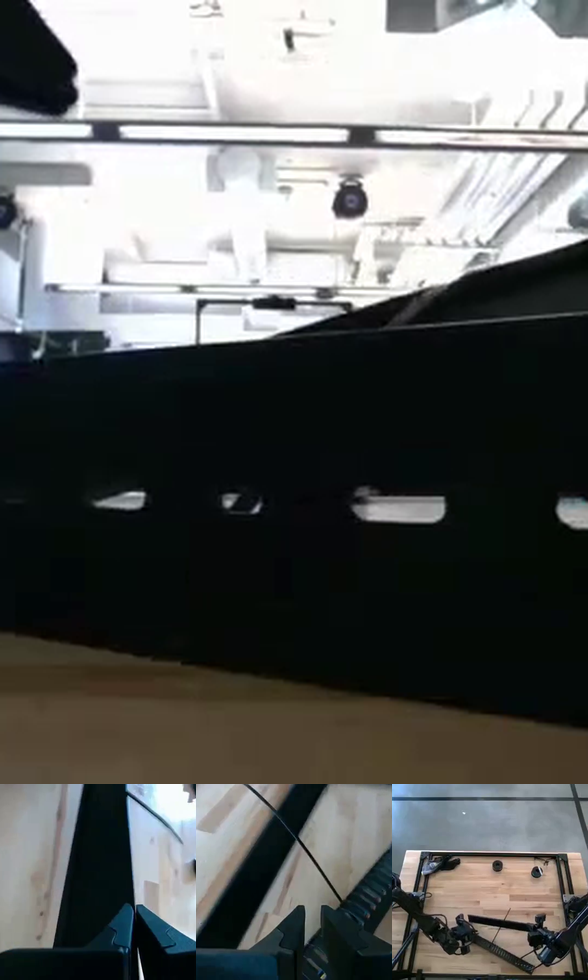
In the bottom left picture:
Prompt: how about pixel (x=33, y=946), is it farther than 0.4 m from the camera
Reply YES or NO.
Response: NO

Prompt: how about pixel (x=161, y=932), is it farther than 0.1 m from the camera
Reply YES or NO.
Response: NO

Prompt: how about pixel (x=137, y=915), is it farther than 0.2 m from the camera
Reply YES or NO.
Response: NO

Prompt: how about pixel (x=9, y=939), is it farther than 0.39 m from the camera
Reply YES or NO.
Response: NO

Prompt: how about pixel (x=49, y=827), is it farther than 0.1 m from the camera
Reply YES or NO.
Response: YES

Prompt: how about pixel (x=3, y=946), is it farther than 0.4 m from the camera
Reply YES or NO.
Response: NO

